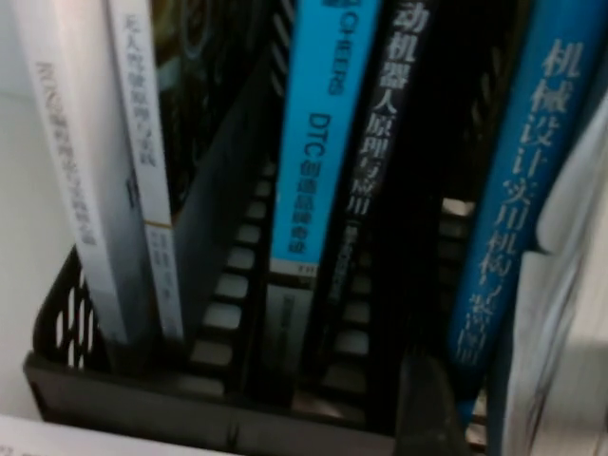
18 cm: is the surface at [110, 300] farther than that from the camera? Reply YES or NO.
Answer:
YES.
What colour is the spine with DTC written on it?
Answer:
The spine with DTC on it is bright blue with dark lettering.
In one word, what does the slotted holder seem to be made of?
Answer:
Plastic
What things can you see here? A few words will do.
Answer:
Several upright books, a slotted holder, some white paper
